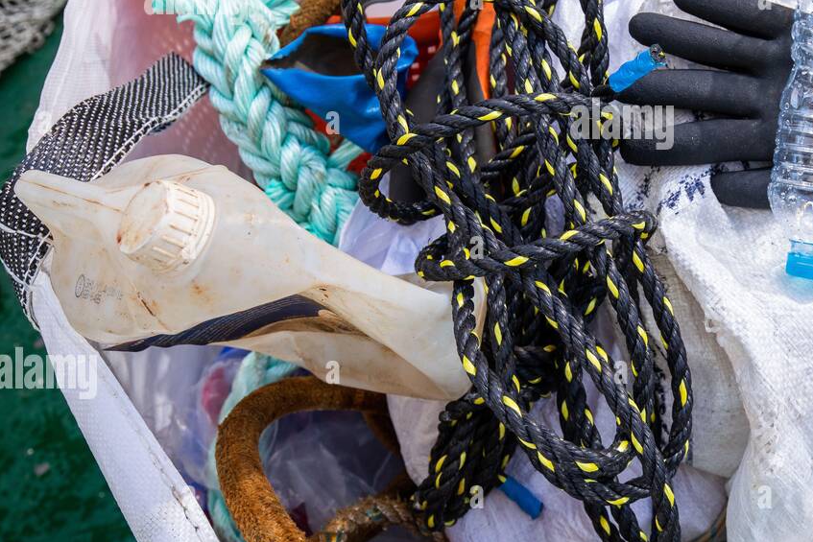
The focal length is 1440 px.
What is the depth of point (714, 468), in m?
0.964
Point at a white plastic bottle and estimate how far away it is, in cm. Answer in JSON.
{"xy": [233, 275], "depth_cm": 82.3}
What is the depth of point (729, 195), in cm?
91.6
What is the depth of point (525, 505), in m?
0.968
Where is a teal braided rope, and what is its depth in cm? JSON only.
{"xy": [258, 29], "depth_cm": 103.2}
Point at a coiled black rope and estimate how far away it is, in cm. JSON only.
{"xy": [535, 205], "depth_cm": 88.8}
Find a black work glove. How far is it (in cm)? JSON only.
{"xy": [760, 78], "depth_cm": 92.8}
